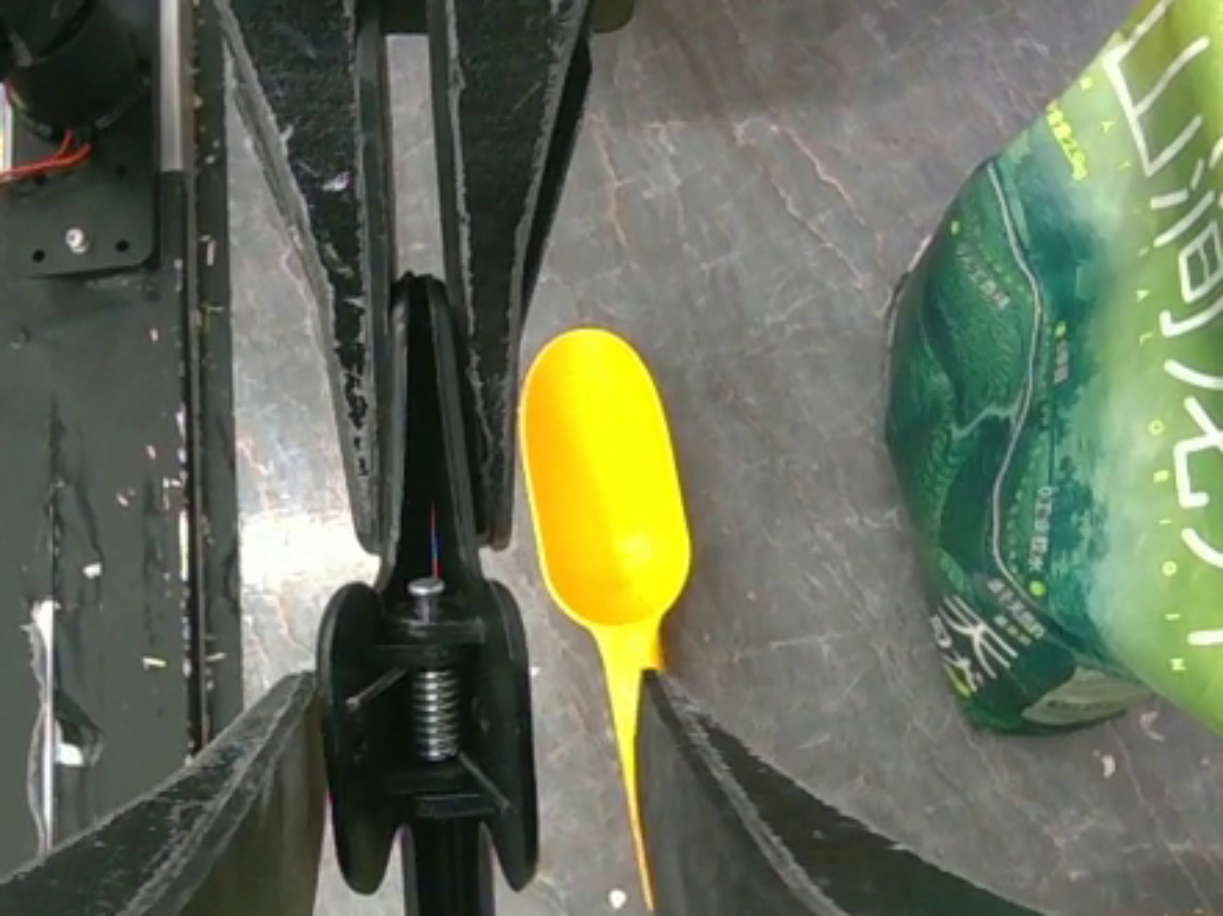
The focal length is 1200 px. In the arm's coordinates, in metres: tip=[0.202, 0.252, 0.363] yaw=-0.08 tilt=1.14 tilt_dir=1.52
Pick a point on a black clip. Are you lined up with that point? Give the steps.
Black clip: at (424, 640)
Where the gripper would land if lowered vertically: (479, 702)
Offset right in the image ≈ -0.006 m
Offset up in the image ≈ 0.007 m
Image right, in the arm's axes = (cos(yaw), sin(yaw)) = (cos(-0.08), sin(-0.08)) = (0.997, -0.080)
Image up, in the arm's axes = (-sin(yaw), cos(yaw)) = (0.080, 0.997)
Move = offset right * image right + offset up * image up = -0.006 * (0.997, -0.080) + 0.007 * (0.080, 0.997) = (-0.005, 0.007) m
Goal = tip + move = (0.202, 0.252) + (-0.005, 0.007) = (0.197, 0.259) m
Length of the move = sqrt((-0.005)^2 + 0.007^2) = 0.009 m
Lined up (within 0.02 m)? 0.009 < 0.02, so yes
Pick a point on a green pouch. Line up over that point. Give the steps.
Green pouch: at (1163, 308)
Where the gripper would land if lowered vertically: (479, 702)
Offset right in the image ≈ 0.188 m
Offset up in the image ≈ 0.135 m
Image right, in the arm's axes = (cos(yaw), sin(yaw)) = (cos(-0.08), sin(-0.08)) = (0.997, -0.080)
Image up, in the arm's axes = (-sin(yaw), cos(yaw)) = (0.080, 0.997)
Move = offset right * image right + offset up * image up = 0.188 * (0.997, -0.080) + 0.135 * (0.080, 0.997) = (0.198, 0.120) m
Goal = tip + move = (0.202, 0.252) + (0.198, 0.120) = (0.400, 0.372) m
Length of the move = sqrt(0.198^2 + 0.120^2) = 0.232 m
Lined up before the move (within 0.02 m)? 0.232 >= 0.02, so no
